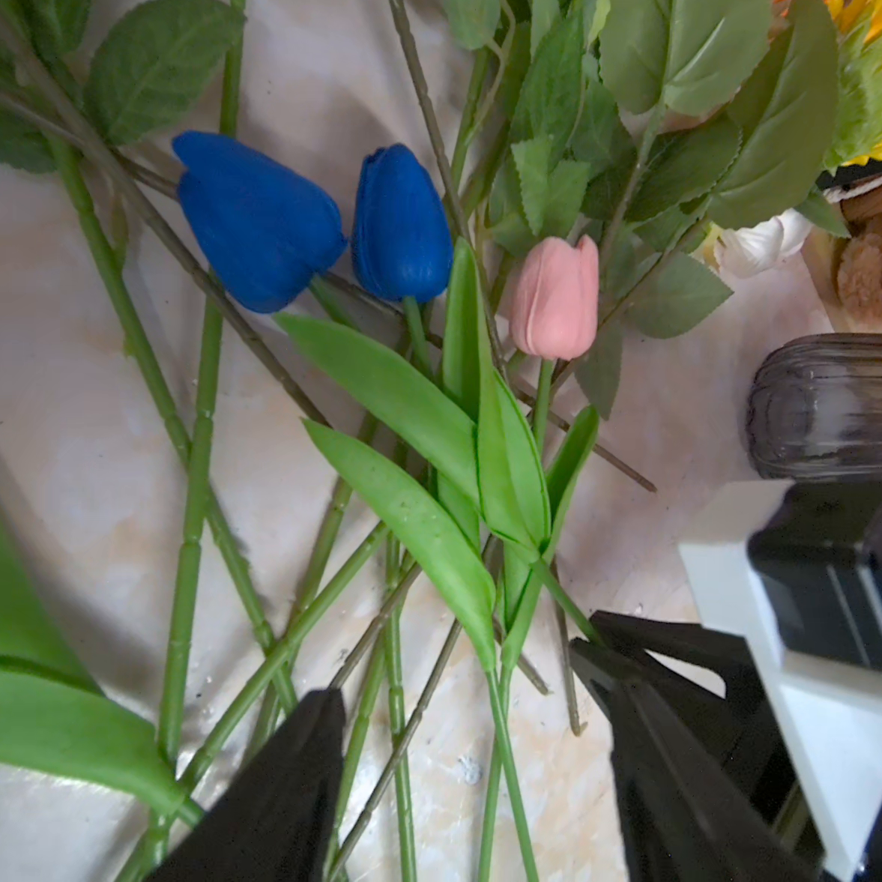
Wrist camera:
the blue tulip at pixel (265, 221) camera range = 12.7 centimeters
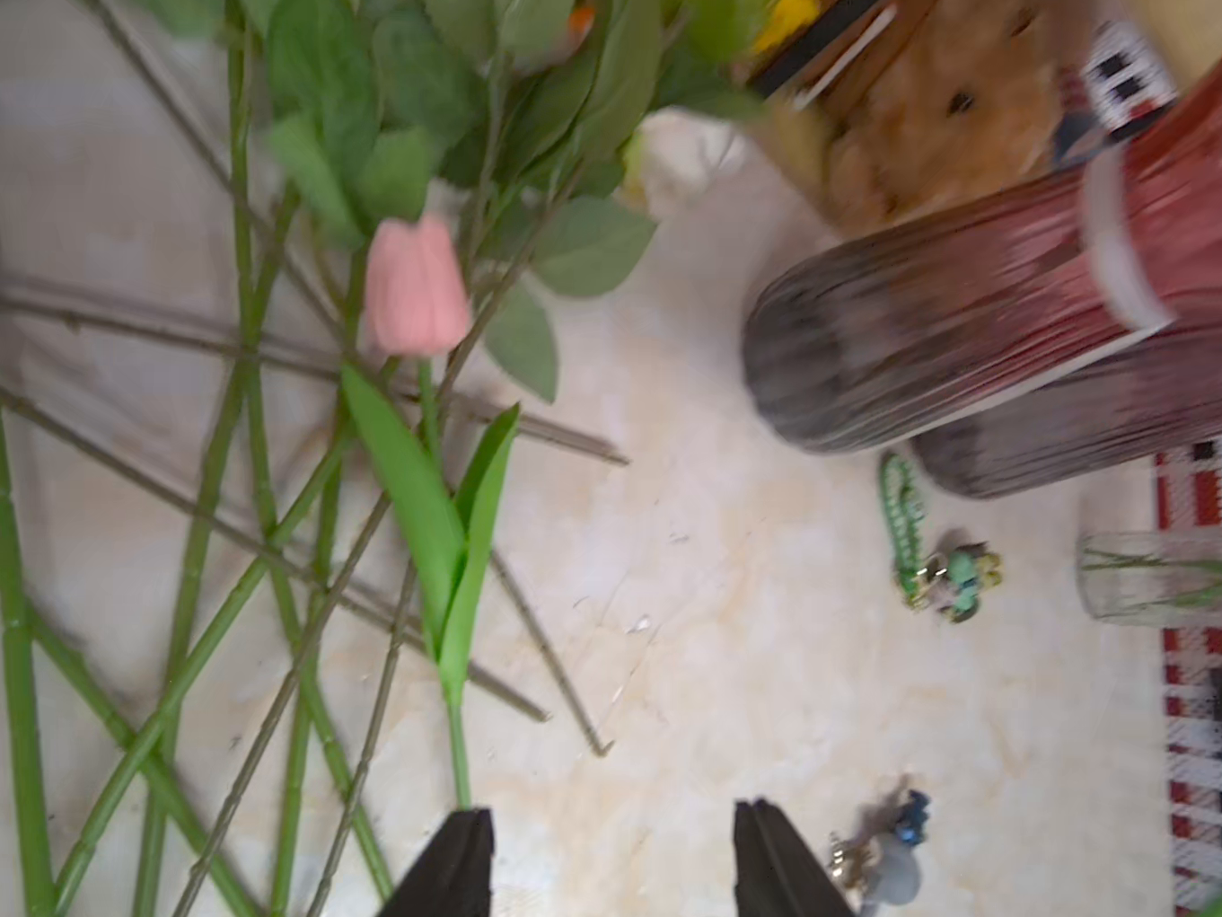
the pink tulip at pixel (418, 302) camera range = 20.1 centimeters
